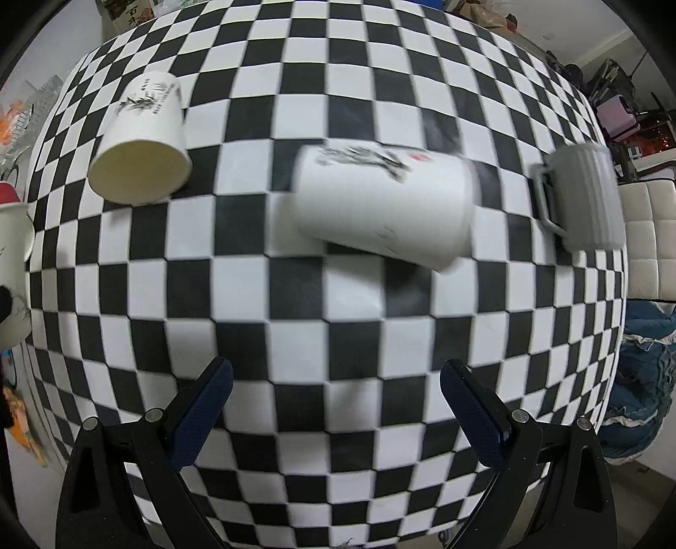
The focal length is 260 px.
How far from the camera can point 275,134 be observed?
0.510ft

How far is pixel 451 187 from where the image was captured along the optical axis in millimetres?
101

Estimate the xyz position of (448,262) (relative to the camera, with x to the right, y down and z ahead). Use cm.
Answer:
(5.2, -1.1, 11.3)

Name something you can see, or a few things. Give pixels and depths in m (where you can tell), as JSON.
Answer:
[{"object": "white calligraphy cup", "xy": [382, 206], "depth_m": 0.106}, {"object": "white bamboo-print cup", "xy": [141, 143], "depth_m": 0.092}, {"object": "grey mug", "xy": [585, 200]}]

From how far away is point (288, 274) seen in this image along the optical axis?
0.527 ft

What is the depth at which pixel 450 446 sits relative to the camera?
0.589ft

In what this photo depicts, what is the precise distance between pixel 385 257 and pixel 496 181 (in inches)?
4.86

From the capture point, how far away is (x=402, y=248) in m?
0.114

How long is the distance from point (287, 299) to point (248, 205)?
0.217ft

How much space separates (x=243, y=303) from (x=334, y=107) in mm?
154

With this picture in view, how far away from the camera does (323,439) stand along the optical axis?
167 mm

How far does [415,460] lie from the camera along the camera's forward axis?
0.176 meters

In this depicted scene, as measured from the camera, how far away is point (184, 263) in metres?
0.153

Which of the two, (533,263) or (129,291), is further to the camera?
(533,263)

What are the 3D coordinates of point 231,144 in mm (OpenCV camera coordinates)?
(-73, -100, 152)

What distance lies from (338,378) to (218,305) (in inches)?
3.63

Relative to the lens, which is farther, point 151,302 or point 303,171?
point 151,302

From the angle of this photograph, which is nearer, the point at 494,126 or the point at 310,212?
the point at 310,212
